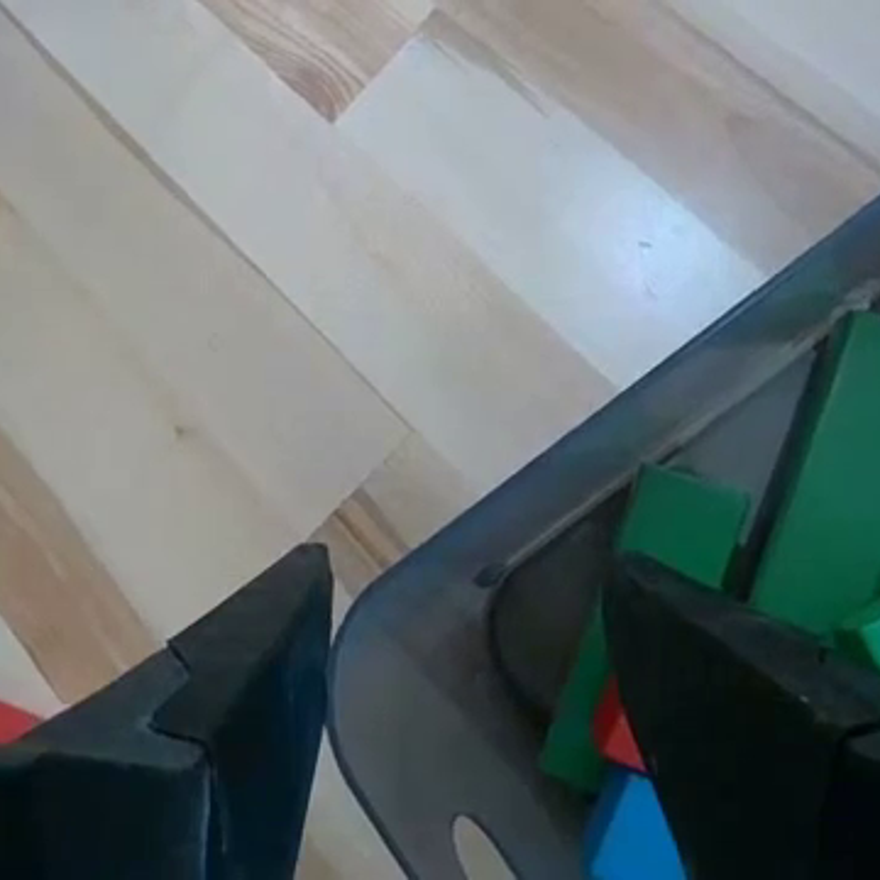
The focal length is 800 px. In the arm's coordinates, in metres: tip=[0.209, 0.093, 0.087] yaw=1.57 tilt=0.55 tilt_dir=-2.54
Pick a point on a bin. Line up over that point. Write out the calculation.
Bin: pixel (702, 416)
Where the gripper would land: (561, 551)
Error right in the image ≈ 0.034 m
Error up in the image ≈ 0.033 m
Image right, in the arm's axes = (cos(yaw), sin(yaw)) = (cos(1.57), sin(1.57)) = (0.001, 1.000)
Image up, in the arm's axes = (-sin(yaw), cos(yaw)) = (-1.000, 0.001)
Move = error right × image right + error up × image up = 0.034 × (0.001, 1.000) + 0.033 × (-1.000, 0.001) = (-0.033, 0.034) m
New position = tip + move = (0.209, 0.093) + (-0.033, 0.034) = (0.176, 0.127) m
Length of the move = √((-0.033)² + 0.034²) = 0.047 m
Already lined up (within 0.02 m)? 0.047 ≥ 0.02, so no
